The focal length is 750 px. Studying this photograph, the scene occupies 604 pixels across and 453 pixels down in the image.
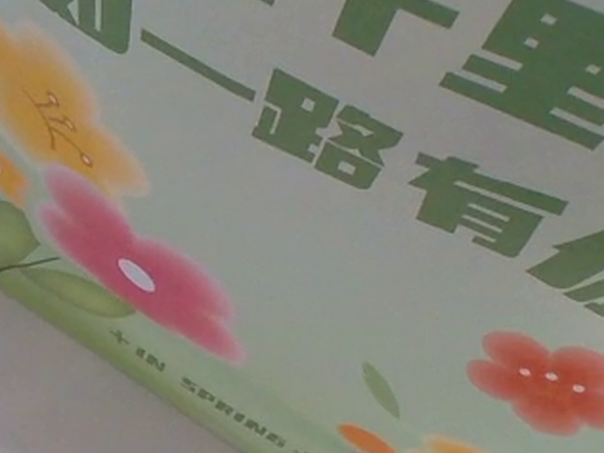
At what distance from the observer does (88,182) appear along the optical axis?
179 millimetres

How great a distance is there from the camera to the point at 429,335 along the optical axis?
0.147 metres

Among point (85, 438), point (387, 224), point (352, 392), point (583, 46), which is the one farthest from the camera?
point (85, 438)

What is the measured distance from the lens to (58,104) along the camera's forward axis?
0.160m

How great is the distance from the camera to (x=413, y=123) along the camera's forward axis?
0.109 meters

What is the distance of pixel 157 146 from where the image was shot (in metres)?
0.150

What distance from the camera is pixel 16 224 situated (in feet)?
0.749

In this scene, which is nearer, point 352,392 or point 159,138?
point 159,138

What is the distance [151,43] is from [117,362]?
0.168 m

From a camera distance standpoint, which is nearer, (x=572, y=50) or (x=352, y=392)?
(x=572, y=50)

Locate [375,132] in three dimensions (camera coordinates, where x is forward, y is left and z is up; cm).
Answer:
(11.4, -1.1, 1.4)

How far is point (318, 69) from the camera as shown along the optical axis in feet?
0.365

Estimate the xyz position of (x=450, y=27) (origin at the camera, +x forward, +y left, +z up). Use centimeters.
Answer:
(9.4, -1.9, 2.5)

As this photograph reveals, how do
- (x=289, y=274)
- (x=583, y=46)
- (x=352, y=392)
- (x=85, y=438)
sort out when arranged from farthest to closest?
(x=85, y=438) > (x=352, y=392) > (x=289, y=274) > (x=583, y=46)

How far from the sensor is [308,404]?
0.665 feet

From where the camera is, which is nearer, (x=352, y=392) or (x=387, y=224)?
(x=387, y=224)

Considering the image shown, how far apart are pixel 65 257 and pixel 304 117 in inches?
5.07

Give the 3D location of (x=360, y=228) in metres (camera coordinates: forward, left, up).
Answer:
(0.134, -0.010, 0.000)

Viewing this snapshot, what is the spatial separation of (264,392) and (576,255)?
123 mm

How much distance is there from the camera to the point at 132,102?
5.68 inches

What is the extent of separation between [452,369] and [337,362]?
33 mm

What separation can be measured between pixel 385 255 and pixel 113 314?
128 millimetres

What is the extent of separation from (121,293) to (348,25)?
140 millimetres
